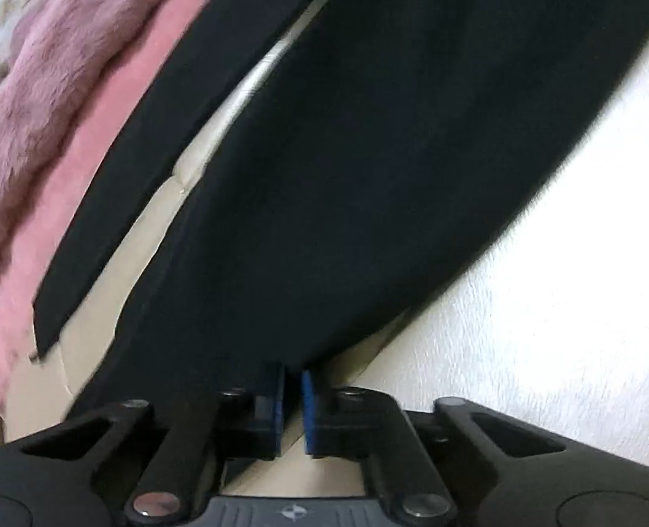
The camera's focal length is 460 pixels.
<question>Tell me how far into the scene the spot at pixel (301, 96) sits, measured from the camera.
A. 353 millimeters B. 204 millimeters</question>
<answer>B. 204 millimeters</answer>
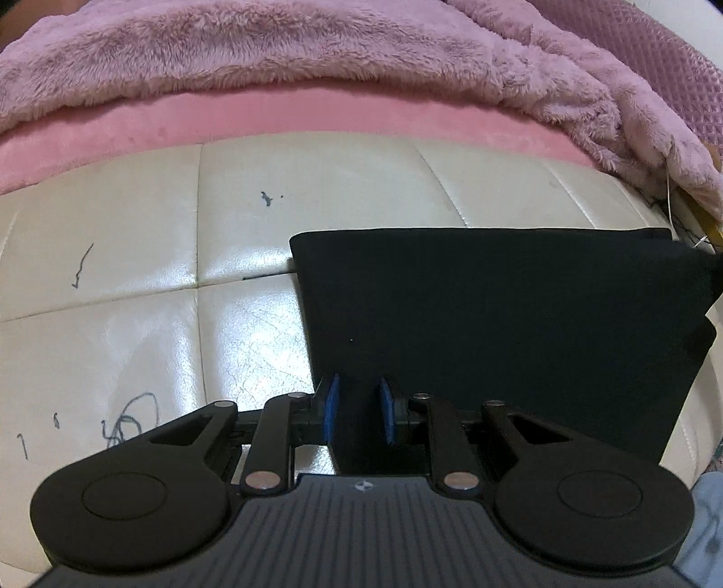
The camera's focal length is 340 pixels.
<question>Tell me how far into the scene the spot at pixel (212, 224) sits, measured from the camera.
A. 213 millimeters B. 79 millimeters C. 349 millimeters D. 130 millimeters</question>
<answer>A. 213 millimeters</answer>
